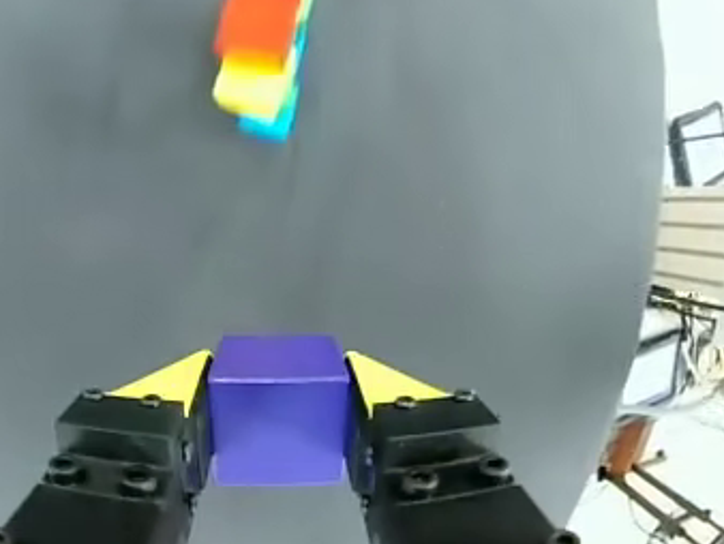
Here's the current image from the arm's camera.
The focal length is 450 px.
- Determine whether the spot at [217, 283] is located at a distance greater than 100 mm from the camera. Return a boolean.
- True
- Can you tell me which is farther away, the small purple cube near [279, 412] or the spot at [570, 95]? Answer in a sentence.
- From the camera's viewpoint, the farther of the small purple cube near [279, 412] and the spot at [570, 95] is the spot at [570, 95].
- How much farther off is the spot at [176, 73] than the spot at [457, 403] in millimeters? Answer in a sentence.
- The range offset of the spot at [176, 73] beyond the spot at [457, 403] is 168 mm.
- what is distance of the spot at [373, 440] to the camera
(in millimeters) Answer in a sentence.
- The distance from the camera to the spot at [373, 440] is 82 mm.
- Which is the more distant of the spot at [435, 422] and the spot at [446, 39]? Answer in a sentence.
- In this photo, of the spot at [435, 422] and the spot at [446, 39], the more distant one is the spot at [446, 39].
- Estimate the distance that separates the spot at [373, 440] and the small purple cube near [279, 412]. (in millimeters) Answer in a sentence.
- The direct distance between the spot at [373, 440] and the small purple cube near [279, 412] works out to 28 mm.
- Distance of the spot at [570, 95] relative to the spot at [435, 422] in millimeters? Answer in a sentence.
- The distance separating the spot at [435, 422] and the spot at [570, 95] is roughly 323 mm.
